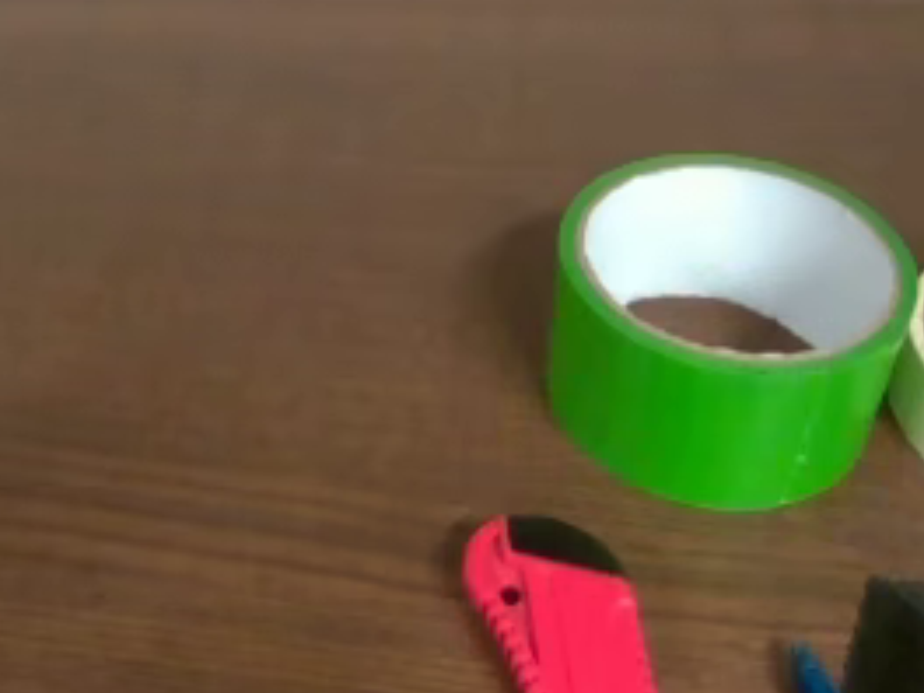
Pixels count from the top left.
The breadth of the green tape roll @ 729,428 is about 8.0 centimeters.
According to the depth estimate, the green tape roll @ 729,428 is 27.3 centimeters from the camera.
